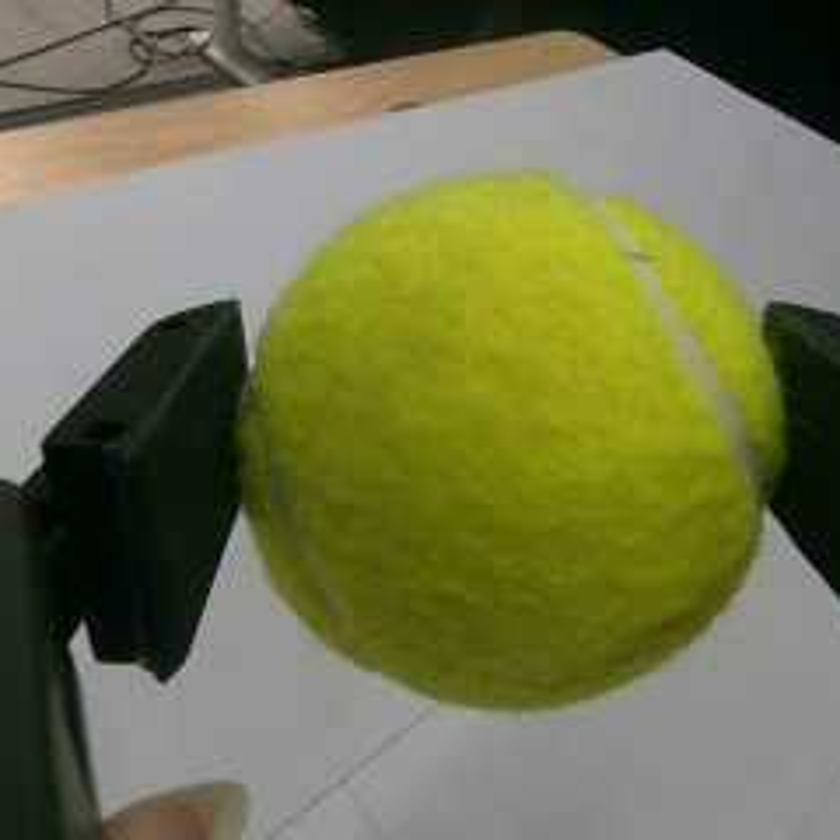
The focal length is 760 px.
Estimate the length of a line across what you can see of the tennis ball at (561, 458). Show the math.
Actual span ≈ 6.3 cm
Edge pixels: (258, 363), (762, 522)
Apparent span = √((762 - 258)² + (522 - 363)²) = 528 px
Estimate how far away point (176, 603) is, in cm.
8.3
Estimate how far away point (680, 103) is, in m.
0.563
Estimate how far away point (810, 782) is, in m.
0.226
